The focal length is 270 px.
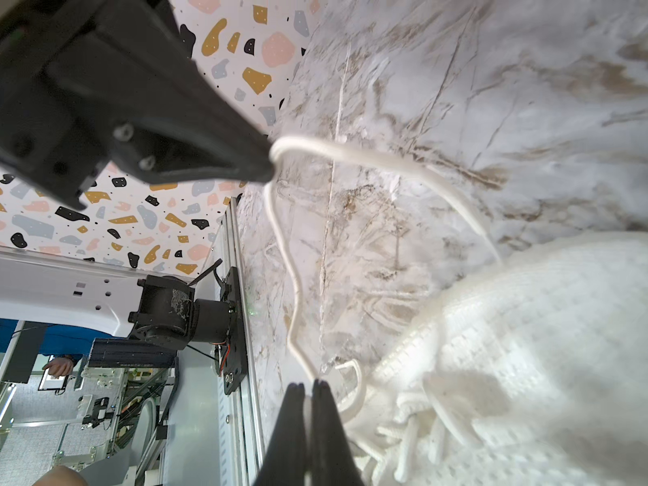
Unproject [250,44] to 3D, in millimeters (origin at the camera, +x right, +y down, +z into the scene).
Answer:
(-138, -342, 493)

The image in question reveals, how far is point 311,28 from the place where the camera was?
0.508m

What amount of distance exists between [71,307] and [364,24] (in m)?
0.465

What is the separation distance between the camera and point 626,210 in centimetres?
12.2

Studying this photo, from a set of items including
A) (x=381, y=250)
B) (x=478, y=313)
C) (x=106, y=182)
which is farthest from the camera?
(x=106, y=182)

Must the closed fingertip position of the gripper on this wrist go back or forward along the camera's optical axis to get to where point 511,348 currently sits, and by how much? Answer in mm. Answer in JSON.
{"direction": "forward", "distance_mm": 20}

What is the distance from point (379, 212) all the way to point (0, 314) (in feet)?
1.339

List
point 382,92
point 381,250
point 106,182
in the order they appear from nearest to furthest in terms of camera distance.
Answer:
1. point 381,250
2. point 382,92
3. point 106,182

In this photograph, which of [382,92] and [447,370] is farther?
[382,92]

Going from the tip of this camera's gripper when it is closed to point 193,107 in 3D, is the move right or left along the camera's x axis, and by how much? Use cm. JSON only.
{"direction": "left", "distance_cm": 4.3}

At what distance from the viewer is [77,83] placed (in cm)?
8.2

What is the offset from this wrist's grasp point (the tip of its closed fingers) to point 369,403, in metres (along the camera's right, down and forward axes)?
(0.028, 0.028, 0.048)

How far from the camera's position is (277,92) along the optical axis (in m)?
0.555

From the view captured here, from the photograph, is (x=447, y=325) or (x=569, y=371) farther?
(x=447, y=325)

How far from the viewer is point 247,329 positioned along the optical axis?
0.413m

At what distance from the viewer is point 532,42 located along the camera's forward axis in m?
0.167

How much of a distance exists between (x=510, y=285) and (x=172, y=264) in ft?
2.599

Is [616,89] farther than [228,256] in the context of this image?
No

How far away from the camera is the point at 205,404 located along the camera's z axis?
1.595 ft

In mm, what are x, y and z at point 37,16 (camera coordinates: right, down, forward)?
(-91, -67, 80)

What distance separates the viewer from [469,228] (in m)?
0.174

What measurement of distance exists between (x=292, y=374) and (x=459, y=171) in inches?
9.42

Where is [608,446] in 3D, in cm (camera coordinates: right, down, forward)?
(8.6, 5.7, 8.8)

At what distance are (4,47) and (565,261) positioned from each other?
200 mm

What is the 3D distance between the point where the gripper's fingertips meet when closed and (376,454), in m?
0.055

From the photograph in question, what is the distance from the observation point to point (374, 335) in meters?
0.215

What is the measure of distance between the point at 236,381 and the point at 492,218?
0.373 meters
